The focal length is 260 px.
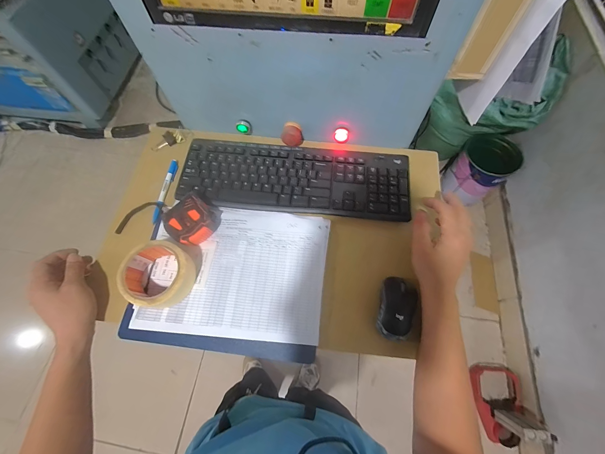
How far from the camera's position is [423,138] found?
168.9 centimetres

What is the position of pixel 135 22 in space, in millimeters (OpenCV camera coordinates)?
(-238, -291, 367)

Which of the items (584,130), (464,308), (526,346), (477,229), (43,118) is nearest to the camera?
(584,130)

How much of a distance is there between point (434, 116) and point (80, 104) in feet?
7.806

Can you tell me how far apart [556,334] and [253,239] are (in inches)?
55.12

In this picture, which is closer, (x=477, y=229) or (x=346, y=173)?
(x=346, y=173)

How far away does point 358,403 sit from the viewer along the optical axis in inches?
50.38

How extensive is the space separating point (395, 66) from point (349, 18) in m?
0.093

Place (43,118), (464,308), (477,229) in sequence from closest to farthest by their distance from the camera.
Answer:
(464,308) → (477,229) → (43,118)

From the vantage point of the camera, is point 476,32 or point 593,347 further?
point 593,347

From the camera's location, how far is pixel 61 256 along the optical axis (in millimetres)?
424

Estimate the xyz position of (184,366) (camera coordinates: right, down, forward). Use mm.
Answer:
(-638, 755, 1395)

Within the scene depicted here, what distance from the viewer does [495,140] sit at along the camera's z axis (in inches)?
57.02

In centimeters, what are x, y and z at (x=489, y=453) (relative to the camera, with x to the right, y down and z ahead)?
(88.3, 106.8, 121.6)

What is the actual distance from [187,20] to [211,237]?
0.320 metres

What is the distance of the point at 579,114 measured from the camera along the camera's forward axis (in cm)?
113.2

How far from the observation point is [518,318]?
4.287ft

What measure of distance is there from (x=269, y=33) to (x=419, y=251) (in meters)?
0.376

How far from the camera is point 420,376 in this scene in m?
0.369

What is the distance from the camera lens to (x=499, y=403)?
1166 mm

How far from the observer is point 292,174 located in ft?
1.610

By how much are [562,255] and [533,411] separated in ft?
2.329

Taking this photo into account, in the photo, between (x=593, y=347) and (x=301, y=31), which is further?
(x=593, y=347)
